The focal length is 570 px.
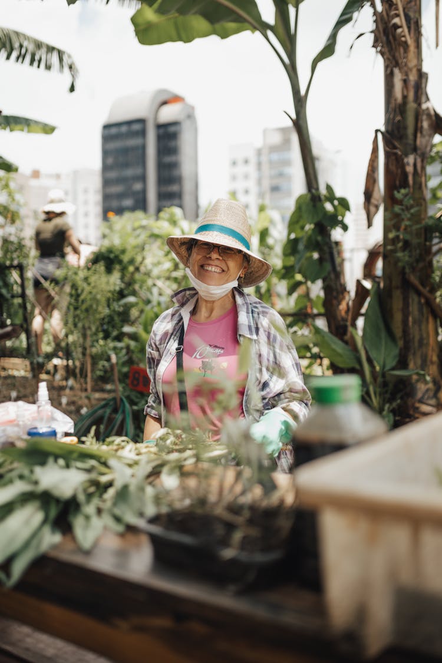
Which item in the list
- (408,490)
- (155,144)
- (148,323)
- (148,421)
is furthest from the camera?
(155,144)

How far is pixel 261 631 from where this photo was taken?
2.26ft

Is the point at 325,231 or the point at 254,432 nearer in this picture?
the point at 254,432

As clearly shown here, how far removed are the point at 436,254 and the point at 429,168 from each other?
101cm

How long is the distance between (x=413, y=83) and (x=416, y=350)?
1330 mm

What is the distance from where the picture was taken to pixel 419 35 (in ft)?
9.20

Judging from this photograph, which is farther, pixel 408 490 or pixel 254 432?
pixel 254 432

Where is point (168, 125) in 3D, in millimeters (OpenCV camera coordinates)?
(-1565, -6121, 16953)

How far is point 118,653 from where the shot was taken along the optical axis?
81cm

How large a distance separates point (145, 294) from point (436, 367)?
2.80 meters

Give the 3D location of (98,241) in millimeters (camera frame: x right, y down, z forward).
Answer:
(-1416, -1039, 6586)

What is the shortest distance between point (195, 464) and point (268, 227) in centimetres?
466

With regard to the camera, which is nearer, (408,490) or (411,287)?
(408,490)

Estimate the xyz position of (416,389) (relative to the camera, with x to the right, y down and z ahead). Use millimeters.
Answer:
(1003, 297, 2934)

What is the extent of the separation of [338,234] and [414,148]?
2.32 ft

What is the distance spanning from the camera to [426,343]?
116 inches

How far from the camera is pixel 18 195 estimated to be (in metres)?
6.59

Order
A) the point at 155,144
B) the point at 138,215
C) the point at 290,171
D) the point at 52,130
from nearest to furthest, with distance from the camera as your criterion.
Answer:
the point at 52,130 < the point at 138,215 < the point at 155,144 < the point at 290,171

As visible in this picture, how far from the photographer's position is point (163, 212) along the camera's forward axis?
19.5ft

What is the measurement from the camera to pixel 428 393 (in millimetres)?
2938

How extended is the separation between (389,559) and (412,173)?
102 inches

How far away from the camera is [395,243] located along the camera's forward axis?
2.95 meters

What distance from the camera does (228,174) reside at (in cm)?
7462
